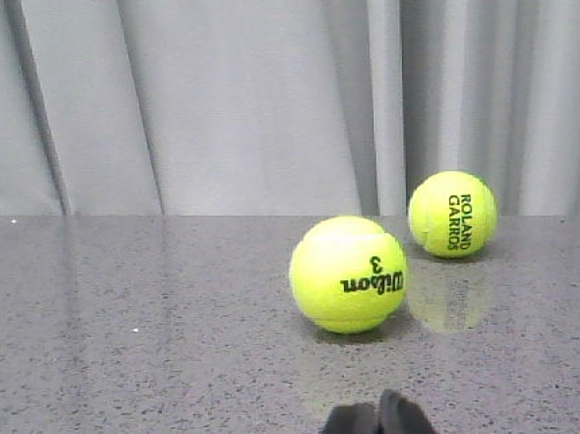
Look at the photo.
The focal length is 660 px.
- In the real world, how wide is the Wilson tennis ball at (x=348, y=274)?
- 6.7 cm
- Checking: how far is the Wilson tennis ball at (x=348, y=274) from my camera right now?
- 35.5 cm
